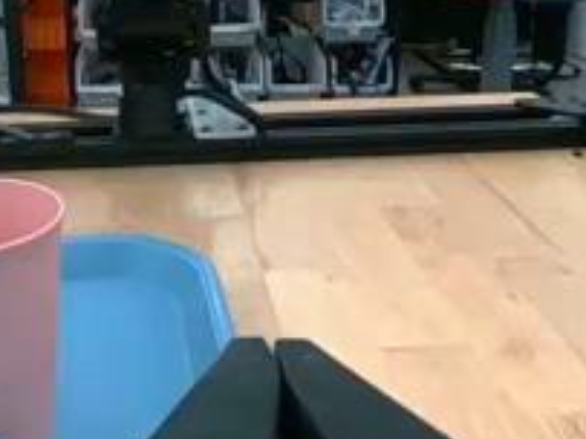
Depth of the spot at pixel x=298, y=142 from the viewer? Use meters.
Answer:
roughly 0.782 m
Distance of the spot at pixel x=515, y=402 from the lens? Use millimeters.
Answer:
roughly 437 mm
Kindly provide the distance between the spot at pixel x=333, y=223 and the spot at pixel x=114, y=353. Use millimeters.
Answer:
roughly 220 mm
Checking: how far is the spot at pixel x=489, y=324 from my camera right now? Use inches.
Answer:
roughly 20.1 in
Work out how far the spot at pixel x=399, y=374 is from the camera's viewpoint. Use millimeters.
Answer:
roughly 459 mm
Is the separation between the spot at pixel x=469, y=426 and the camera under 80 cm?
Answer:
yep
